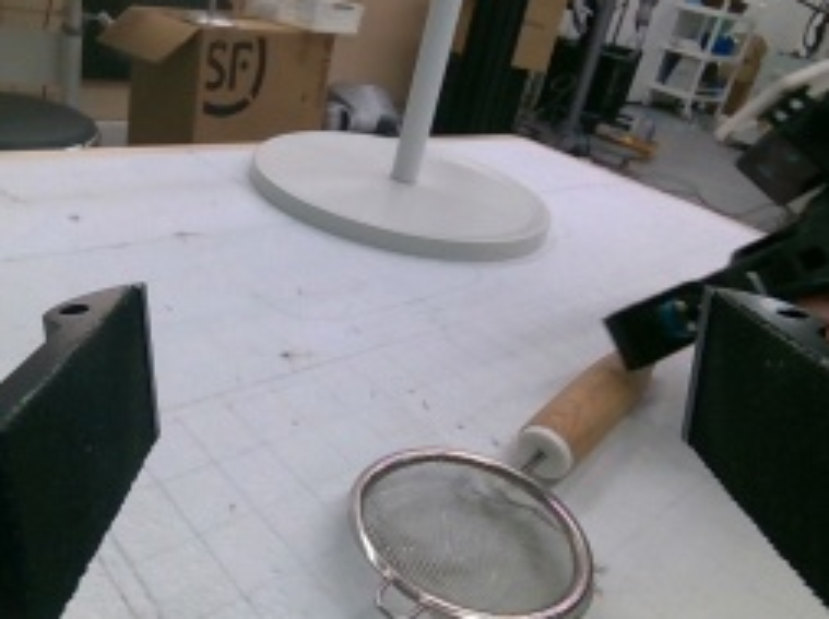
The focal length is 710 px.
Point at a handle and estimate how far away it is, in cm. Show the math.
Position in the image: (568, 427)
Edge pixels: (560, 389), (604, 433)
Apparent size = sqrt((604 - 560)**2 + (433 - 389)**2) = 62 px
True size ~ 2.3 cm
Distance from the camera = focal length * true size / apparent size = 710 * 2.3 / 62 = 26.3 cm
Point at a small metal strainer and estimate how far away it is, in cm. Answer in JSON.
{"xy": [473, 538], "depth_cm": 22.0}
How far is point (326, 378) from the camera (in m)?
0.284
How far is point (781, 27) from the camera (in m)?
4.527
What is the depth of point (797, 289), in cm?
26.6
